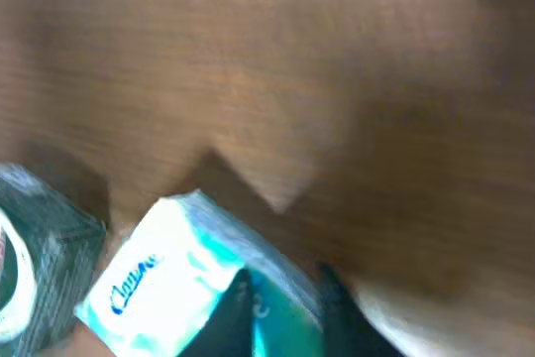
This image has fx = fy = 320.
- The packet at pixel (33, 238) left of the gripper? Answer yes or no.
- Yes.
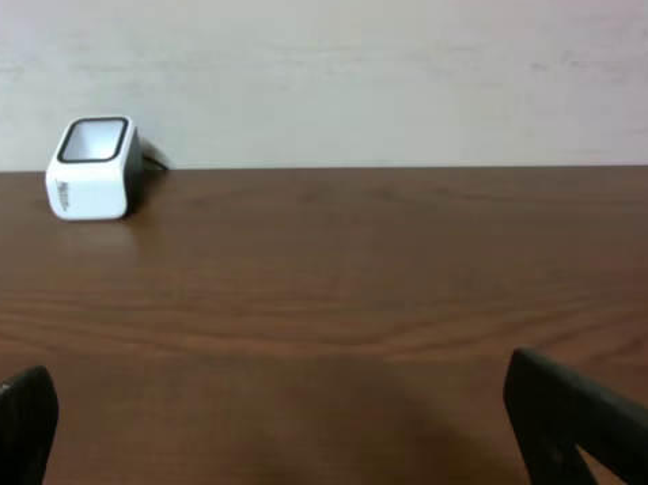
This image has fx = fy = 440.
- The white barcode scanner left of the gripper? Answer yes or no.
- Yes.
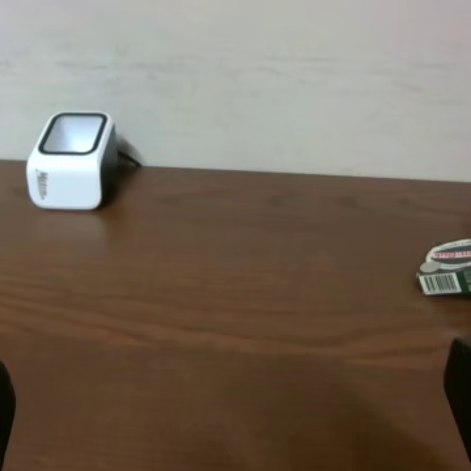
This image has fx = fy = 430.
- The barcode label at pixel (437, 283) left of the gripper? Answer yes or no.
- No.
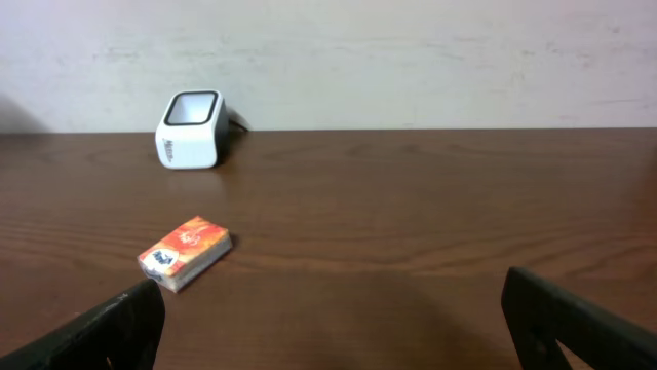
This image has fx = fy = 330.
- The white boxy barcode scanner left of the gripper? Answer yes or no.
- Yes.
